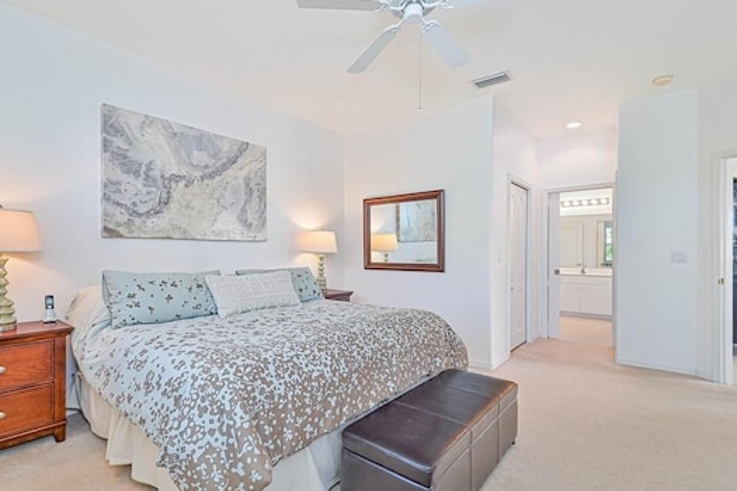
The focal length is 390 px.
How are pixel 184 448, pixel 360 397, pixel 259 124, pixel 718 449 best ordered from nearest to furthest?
pixel 184 448, pixel 360 397, pixel 718 449, pixel 259 124

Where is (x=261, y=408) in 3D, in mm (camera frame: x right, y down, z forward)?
(-428, 652, 1479)

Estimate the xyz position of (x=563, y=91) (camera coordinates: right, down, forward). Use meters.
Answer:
(1.81, -1.43, 3.85)

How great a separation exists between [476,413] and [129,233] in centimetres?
272

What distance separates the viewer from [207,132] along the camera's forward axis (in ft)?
11.2

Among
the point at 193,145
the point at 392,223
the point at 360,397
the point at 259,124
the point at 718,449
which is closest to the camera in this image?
the point at 360,397

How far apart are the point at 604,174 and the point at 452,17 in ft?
10.7

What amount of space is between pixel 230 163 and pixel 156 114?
28.5 inches

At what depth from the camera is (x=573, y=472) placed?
2.09 metres

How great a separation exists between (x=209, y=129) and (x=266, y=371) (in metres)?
2.63

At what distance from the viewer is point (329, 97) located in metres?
3.85

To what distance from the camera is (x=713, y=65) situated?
3.42m

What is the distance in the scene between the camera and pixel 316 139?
15.2 feet

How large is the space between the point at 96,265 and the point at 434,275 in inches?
124

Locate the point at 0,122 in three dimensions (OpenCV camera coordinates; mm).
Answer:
(-2322, -772, 2334)

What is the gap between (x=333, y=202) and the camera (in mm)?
4861

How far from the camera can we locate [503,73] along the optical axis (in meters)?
3.45

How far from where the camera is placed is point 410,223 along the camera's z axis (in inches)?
177

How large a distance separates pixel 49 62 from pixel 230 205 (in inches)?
62.8

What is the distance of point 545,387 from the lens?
11.2 ft

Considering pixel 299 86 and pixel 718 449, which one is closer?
pixel 718 449

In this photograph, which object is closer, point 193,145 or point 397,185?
point 193,145

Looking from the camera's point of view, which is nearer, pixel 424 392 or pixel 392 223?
pixel 424 392
